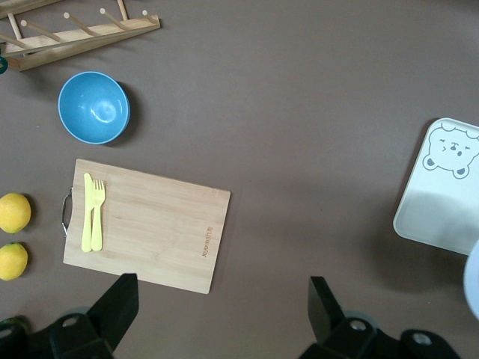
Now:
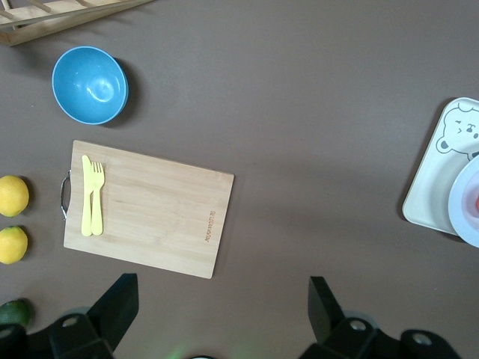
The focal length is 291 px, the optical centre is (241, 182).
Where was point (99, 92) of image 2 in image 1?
[102, 113]
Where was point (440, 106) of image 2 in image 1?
[425, 126]
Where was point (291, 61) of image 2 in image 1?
[284, 85]
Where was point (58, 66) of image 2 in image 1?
[64, 90]
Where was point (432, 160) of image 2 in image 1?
[420, 177]
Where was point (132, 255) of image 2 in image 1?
[130, 271]
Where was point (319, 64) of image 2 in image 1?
[310, 87]
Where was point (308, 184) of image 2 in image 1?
[302, 200]
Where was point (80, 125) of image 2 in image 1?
[83, 144]
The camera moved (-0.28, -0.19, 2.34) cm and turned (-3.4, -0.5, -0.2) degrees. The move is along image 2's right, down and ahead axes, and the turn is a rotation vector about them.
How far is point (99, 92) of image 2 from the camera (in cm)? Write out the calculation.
Match in image 1: (102, 113)
Lens distortion: small
Corrected for the turn = (102, 113) rotated by (3.4, 0.5, 0.2) degrees = (103, 94)
Disparity in x = 103 - 99 = 4 px, too small to triangulate
Estimated depth ≈ 55.6 cm
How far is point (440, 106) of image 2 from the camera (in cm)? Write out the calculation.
Match in image 1: (425, 126)
Lens distortion: small
Corrected for the turn = (425, 126) rotated by (3.4, 0.5, 0.2) degrees = (431, 108)
Disparity in x = 431 - 440 = -9 px, too small to triangulate
Estimated depth ≈ 56.9 cm
